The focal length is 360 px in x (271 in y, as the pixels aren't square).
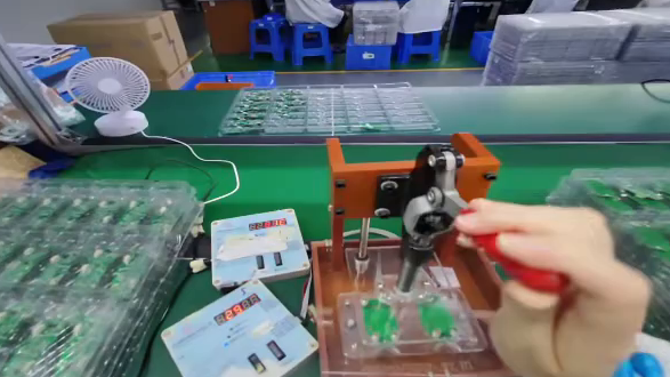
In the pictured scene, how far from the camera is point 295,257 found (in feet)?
1.548

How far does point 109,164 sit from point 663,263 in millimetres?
985

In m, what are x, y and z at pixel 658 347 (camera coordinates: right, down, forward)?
(0.179, 0.114, 0.235)

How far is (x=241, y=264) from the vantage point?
1.519ft

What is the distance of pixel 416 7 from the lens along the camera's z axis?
2.922 metres

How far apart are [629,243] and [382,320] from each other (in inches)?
12.47

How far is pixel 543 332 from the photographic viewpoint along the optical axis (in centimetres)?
16.9

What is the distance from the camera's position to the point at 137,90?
2.386 feet

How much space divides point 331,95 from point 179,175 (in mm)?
498

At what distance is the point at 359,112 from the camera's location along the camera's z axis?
34.29 inches

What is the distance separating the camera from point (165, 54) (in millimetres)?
1881

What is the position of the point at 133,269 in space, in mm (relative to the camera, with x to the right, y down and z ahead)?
(-235, 123, 429)

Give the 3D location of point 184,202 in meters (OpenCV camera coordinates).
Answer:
(-0.213, 0.024, 0.503)

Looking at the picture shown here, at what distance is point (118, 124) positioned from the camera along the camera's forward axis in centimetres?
80.0

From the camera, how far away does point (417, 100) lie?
0.926 m
